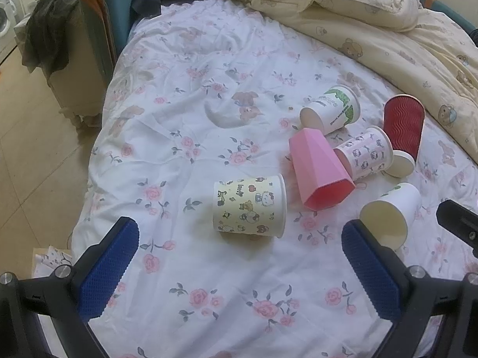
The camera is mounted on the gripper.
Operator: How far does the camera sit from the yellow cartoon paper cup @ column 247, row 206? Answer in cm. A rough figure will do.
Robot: Somewhere near 22 centimeters.
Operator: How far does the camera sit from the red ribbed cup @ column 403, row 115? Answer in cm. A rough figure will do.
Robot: Somewhere near 33 centimeters.
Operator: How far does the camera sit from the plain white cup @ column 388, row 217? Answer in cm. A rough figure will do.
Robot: Somewhere near 23 centimeters.
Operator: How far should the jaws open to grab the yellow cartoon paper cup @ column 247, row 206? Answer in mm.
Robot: 71 millimeters, roughly.
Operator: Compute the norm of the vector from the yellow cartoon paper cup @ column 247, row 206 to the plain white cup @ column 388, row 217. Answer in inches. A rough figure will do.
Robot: ~7 inches
